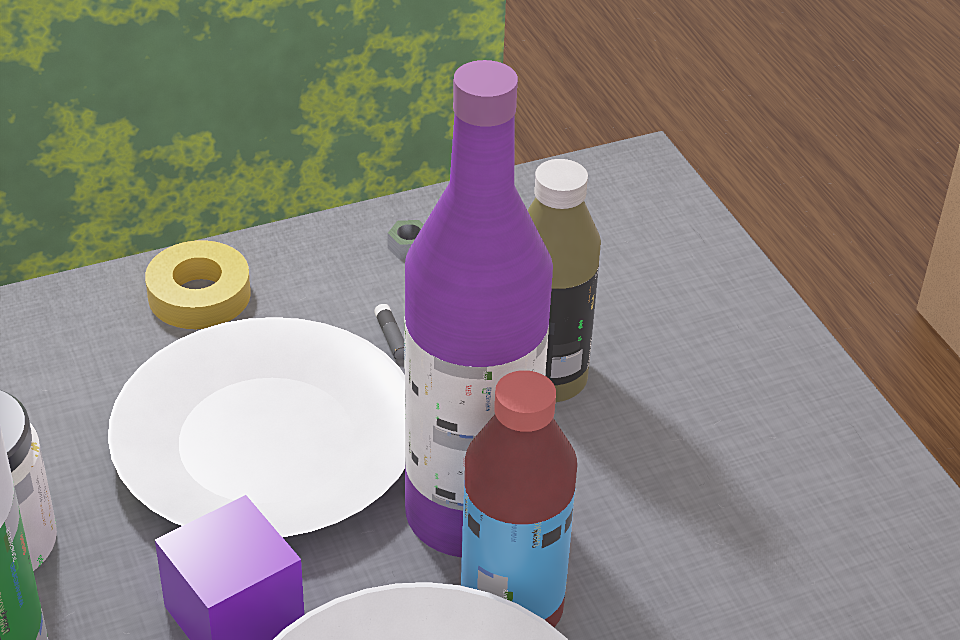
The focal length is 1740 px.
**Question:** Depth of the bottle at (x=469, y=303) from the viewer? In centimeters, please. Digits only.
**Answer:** 86

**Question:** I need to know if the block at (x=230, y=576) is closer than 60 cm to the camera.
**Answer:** No.

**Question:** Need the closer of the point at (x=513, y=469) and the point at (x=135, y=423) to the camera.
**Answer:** point at (x=513, y=469)

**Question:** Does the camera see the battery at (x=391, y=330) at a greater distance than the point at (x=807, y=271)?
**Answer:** No.

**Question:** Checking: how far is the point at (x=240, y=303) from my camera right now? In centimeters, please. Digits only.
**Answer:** 113

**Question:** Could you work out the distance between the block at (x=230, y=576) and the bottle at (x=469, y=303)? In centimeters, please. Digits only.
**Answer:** 19

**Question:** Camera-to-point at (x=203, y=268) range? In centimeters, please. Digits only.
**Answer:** 116

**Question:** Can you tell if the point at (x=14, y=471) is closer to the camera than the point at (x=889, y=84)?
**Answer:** Yes.

